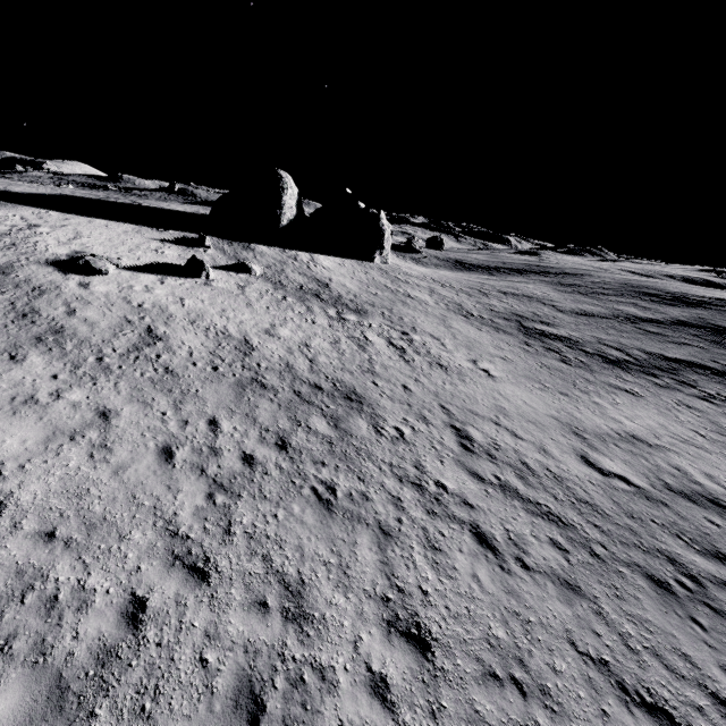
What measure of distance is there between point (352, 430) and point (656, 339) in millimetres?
31914

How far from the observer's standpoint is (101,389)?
1076 centimetres

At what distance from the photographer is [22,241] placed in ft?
61.6

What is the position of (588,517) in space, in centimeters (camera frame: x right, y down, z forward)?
(640, 440, 1031)

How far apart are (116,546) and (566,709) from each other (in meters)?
8.27

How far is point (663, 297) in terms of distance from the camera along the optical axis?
48469mm

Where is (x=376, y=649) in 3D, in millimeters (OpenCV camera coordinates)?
(221, 4861, 6160)

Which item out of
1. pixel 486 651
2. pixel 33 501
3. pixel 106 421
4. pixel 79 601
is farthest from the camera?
pixel 106 421

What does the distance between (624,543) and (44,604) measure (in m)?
12.6

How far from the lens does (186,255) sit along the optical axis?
82.4 ft

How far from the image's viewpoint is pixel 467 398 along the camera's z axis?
16.3 meters

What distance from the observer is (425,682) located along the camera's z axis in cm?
588

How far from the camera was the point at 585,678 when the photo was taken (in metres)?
6.38

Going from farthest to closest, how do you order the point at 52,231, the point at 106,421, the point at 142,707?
the point at 52,231, the point at 106,421, the point at 142,707

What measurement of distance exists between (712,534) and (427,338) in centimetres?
1560

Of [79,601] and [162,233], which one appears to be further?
[162,233]

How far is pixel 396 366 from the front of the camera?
59.1 feet

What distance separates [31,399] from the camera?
9.59m

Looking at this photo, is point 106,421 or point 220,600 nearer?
point 220,600

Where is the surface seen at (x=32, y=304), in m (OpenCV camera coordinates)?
(-12.67, -2.24, 13.91)

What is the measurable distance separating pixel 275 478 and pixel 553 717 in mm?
6887

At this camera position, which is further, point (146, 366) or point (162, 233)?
point (162, 233)

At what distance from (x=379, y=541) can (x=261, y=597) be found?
9.06 ft
